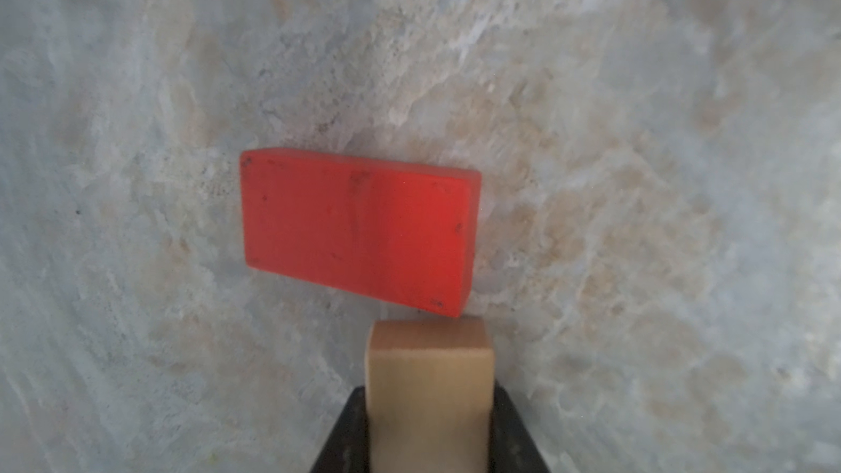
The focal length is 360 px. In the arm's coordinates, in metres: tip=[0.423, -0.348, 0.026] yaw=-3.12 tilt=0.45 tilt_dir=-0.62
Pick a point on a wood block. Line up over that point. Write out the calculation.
Wood block: pixel (432, 358)
Going straight down, the gripper lands at: (431, 400)
Offset right in the image: about 0.005 m
Offset up in the image: about 0.020 m
Image right, in the arm's axes = (cos(yaw), sin(yaw)) = (cos(-3.12), sin(-3.12)) = (-1.000, -0.022)
Image up, in the arm's axes = (-sin(yaw), cos(yaw)) = (0.022, -1.000)
Move = offset right * image right + offset up * image up = 0.005 * (-1.000, -0.022) + 0.020 * (0.022, -1.000) = (-0.005, -0.020) m
Target = tip + move = (0.423, -0.348) + (-0.005, -0.020) = (0.418, -0.368) m
Distance to move = sqrt((-0.005)^2 + (-0.020)^2) = 0.021 m
Lined up to begin with (within 0.02 m)? 0.021 >= 0.02, so no
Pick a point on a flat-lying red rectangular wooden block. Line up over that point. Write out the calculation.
Flat-lying red rectangular wooden block: pixel (368, 227)
Going straight down, the gripper lands at: (431, 400)
Offset right in the image: about -0.012 m
Offset up in the image: about 0.045 m
Image right, in the arm's axes = (cos(yaw), sin(yaw)) = (cos(-3.12), sin(-3.12)) = (-1.000, -0.022)
Image up, in the arm's axes = (-sin(yaw), cos(yaw)) = (0.022, -1.000)
Move = offset right * image right + offset up * image up = -0.012 * (-1.000, -0.022) + 0.045 * (0.022, -1.000) = (0.013, -0.045) m
Target = tip + move = (0.423, -0.348) + (0.013, -0.045) = (0.436, -0.393) m
Distance to move = sqrt(0.013^2 + (-0.045)^2) = 0.047 m
Lined up to begin with (within 0.02 m)? 0.047 >= 0.02, so no
